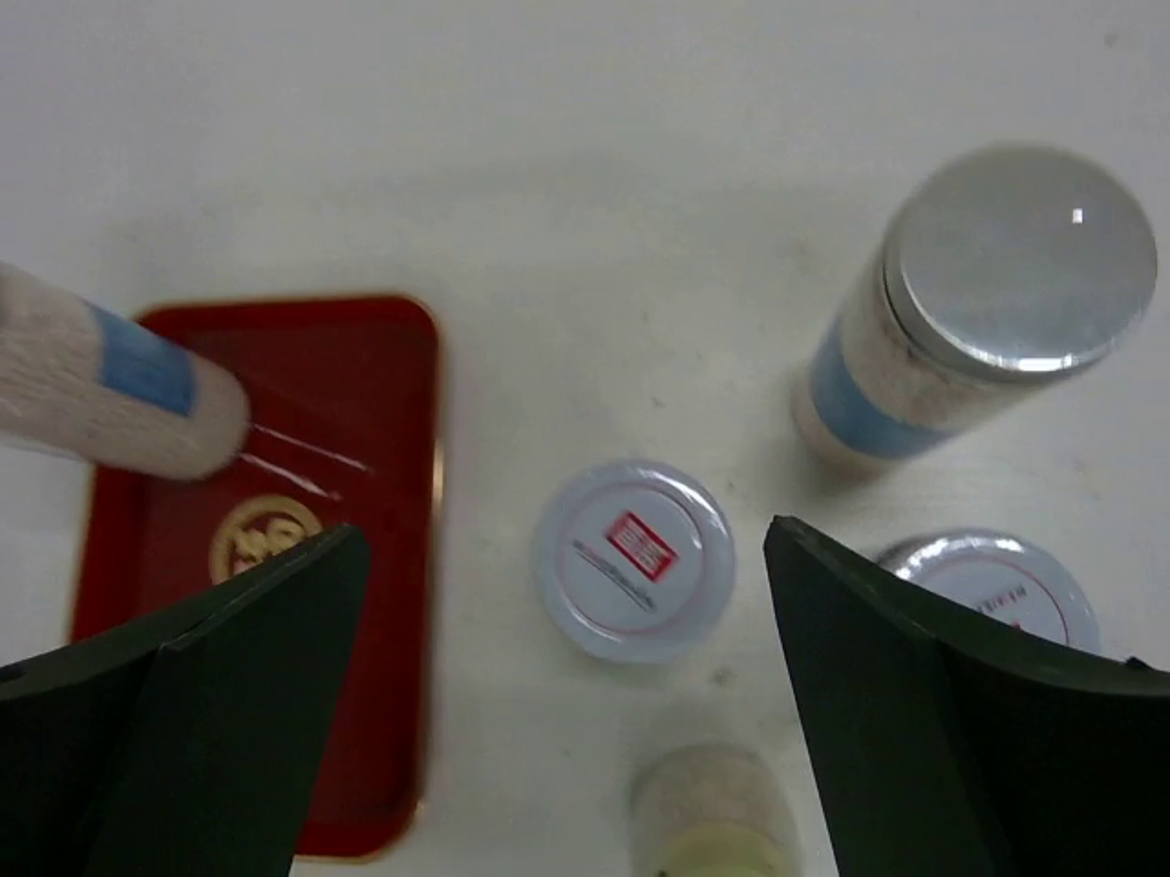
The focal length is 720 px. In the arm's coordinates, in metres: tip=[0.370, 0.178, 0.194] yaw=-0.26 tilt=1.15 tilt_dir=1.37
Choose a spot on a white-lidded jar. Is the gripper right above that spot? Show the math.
White-lidded jar: pixel (633, 558)
Where the gripper would land: (608, 571)
Gap right in the image ≈ 0.008 m
Gap up in the image ≈ 0.003 m
Image right, in the arm's axes = (cos(yaw), sin(yaw)) = (cos(-0.26), sin(-0.26)) = (0.966, -0.257)
Image up, in the arm's axes = (-sin(yaw), cos(yaw)) = (0.257, 0.966)
Move = gap right × image right + gap up × image up = 0.008 × (0.966, -0.257) + 0.003 × (0.257, 0.966) = (0.008, 0.001) m
Target = tip + move = (0.370, 0.178) + (0.008, 0.001) = (0.378, 0.179) m
Length of the move = √(0.008² + 0.001²) = 0.008 m
Lined up (within 0.02 m)? 0.008 < 0.02, so yes
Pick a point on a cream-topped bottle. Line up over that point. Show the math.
Cream-topped bottle: pixel (717, 832)
Where the gripper would land: (608, 571)
Gap right in the image ≈ 0.029 m
Gap up in the image ≈ -0.077 m
Image right, in the arm's axes = (cos(yaw), sin(yaw)) = (cos(-0.26), sin(-0.26)) = (0.966, -0.257)
Image up, in the arm's axes = (-sin(yaw), cos(yaw)) = (0.257, 0.966)
Move = gap right × image right + gap up × image up = 0.029 × (0.966, -0.257) + (-0.077) × (0.257, 0.966) = (0.008, -0.082) m
Target = tip + move = (0.370, 0.178) + (0.008, -0.082) = (0.378, 0.096) m
Length of the move = √(0.008² + (-0.082)²) = 0.082 m
Already lined up (within 0.02 m)? 0.082 ≥ 0.02, so no
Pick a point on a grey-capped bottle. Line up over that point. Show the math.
Grey-capped bottle: pixel (1015, 274)
Where the gripper would land: (608, 571)
Gap right in the image ≈ 0.103 m
Gap up in the image ≈ 0.059 m
Image right, in the arm's axes = (cos(yaw), sin(yaw)) = (cos(-0.26), sin(-0.26)) = (0.966, -0.257)
Image up, in the arm's axes = (-sin(yaw), cos(yaw)) = (0.257, 0.966)
Move = gap right × image right + gap up × image up = 0.103 × (0.966, -0.257) + 0.059 × (0.257, 0.966) = (0.115, 0.031) m
Target = tip + move = (0.370, 0.178) + (0.115, 0.031) = (0.485, 0.209) m
Length of the move = √(0.115² + 0.031²) = 0.119 m
Already lined up (within 0.02 m)? 0.119 ≥ 0.02, so no
